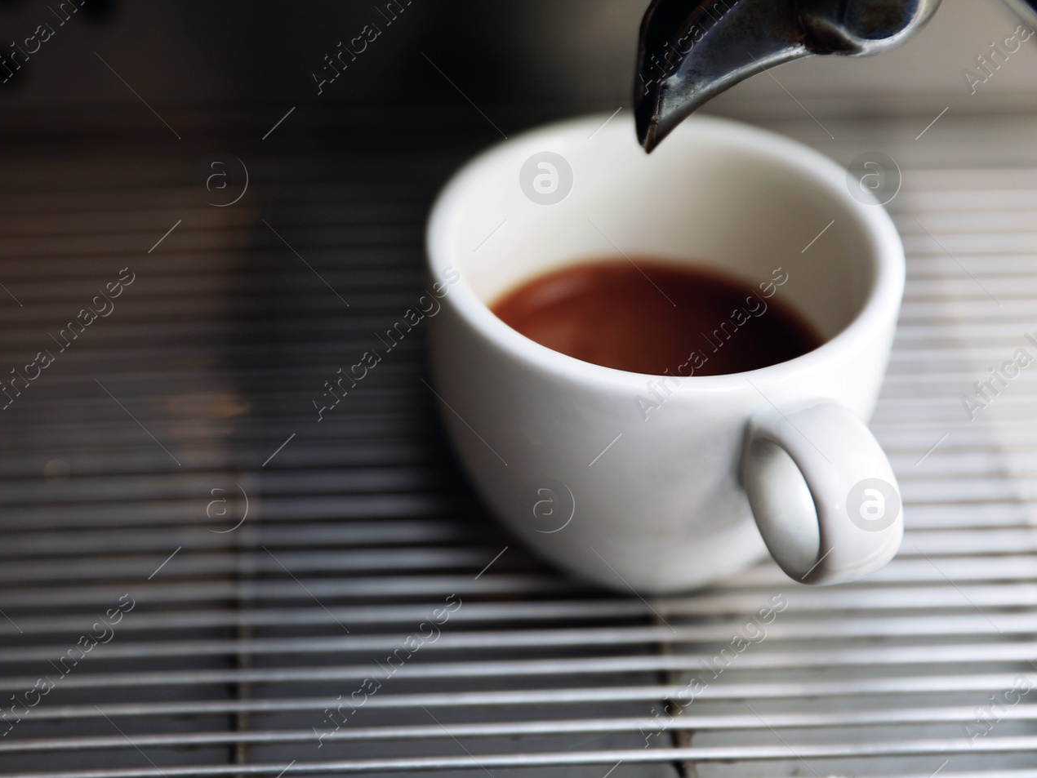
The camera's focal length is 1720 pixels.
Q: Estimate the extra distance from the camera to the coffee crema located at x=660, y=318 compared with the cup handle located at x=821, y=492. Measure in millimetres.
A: 46 millimetres
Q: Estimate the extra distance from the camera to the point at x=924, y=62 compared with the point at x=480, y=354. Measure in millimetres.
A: 72 millimetres
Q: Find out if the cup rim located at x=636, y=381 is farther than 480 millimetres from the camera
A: no
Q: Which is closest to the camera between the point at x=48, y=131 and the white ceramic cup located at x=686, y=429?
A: the white ceramic cup located at x=686, y=429
